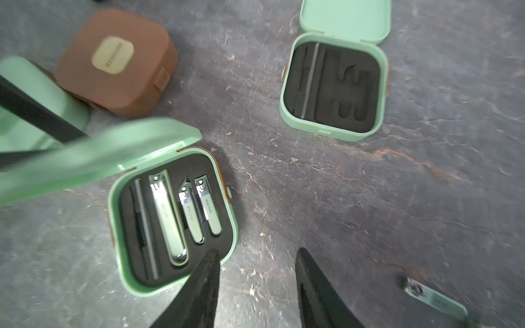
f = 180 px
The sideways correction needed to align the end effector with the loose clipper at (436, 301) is 16.2 cm to the right.
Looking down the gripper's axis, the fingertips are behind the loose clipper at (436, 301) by 3.5 cm.
